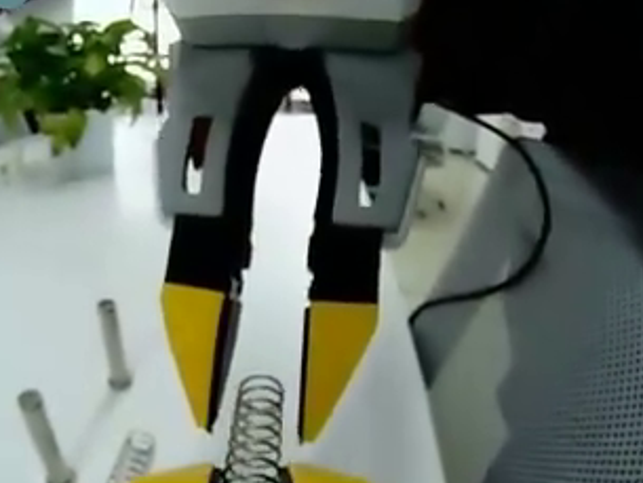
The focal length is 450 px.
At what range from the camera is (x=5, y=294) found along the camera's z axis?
33.8 cm

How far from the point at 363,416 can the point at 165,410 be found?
0.116 m

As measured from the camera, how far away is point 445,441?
256mm

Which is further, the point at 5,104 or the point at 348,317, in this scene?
the point at 5,104

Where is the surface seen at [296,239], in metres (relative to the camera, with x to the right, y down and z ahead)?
(-0.029, -0.002, 0.505)

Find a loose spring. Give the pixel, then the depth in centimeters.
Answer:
(129, 465), 18.9 centimeters

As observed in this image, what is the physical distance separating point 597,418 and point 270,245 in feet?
1.238

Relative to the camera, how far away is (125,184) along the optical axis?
2.386 feet

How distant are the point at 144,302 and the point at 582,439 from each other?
329 mm

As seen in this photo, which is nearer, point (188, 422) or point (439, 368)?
point (188, 422)

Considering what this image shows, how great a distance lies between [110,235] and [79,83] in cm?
36.3

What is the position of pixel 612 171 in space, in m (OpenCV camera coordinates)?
(0.167, -0.040, 0.213)

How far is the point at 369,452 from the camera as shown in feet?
0.723

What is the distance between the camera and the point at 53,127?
66.9 centimetres

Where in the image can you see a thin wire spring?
(249,450)

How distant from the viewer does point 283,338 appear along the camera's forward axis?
31.7 centimetres

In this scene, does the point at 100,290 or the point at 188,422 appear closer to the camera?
the point at 188,422

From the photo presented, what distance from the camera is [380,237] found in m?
0.135

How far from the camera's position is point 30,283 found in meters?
0.361
